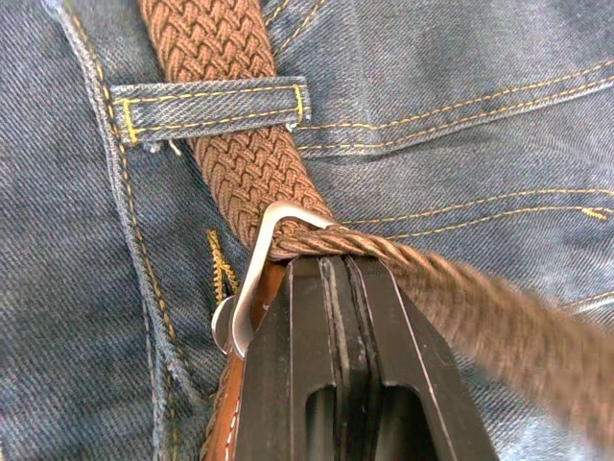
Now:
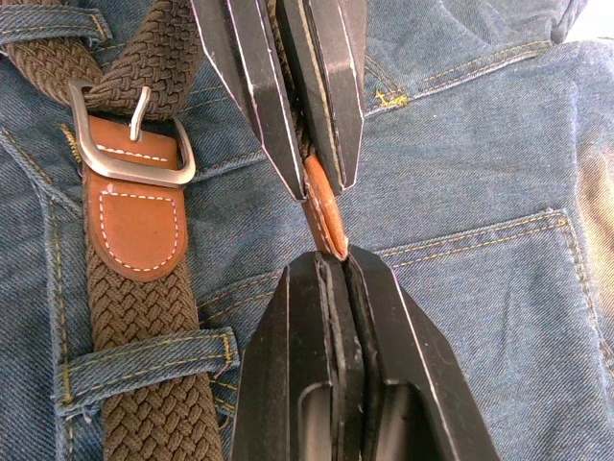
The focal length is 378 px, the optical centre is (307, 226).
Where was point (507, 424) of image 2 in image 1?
out of view
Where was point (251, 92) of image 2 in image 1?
moved
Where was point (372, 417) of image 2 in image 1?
on the gripper
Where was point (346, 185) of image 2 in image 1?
moved
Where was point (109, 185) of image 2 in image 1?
hidden
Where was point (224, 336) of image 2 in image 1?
out of view
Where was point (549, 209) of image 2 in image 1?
out of view
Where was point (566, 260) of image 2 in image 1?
out of view
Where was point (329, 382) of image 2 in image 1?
on the gripper
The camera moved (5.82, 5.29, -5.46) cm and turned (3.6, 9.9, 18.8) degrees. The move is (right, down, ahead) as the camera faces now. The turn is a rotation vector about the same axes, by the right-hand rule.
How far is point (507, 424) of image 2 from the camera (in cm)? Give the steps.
Match in image 1: out of view, so can't triangulate
Depth by eye ≈ 17.3 cm
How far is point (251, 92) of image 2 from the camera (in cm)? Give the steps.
Match in image 1: it moved, so can't triangulate
Depth by eye ≈ 8.2 cm
